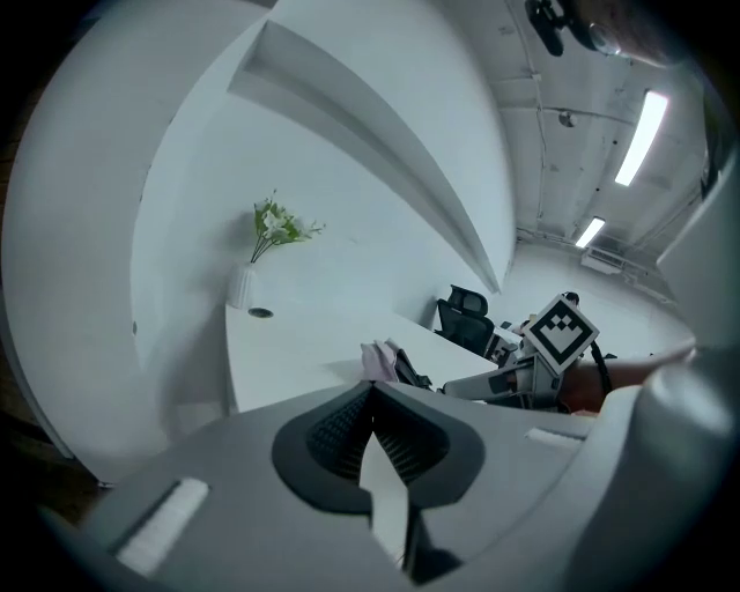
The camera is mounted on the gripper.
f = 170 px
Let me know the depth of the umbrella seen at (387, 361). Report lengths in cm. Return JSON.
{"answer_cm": 27.4}

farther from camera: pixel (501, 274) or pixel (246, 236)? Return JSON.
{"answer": "pixel (501, 274)"}

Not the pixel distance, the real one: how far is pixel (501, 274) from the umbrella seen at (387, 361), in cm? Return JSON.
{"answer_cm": 360.5}

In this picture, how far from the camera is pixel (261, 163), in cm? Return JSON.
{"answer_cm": 36.2}

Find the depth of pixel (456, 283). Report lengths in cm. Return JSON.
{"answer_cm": 157.8}

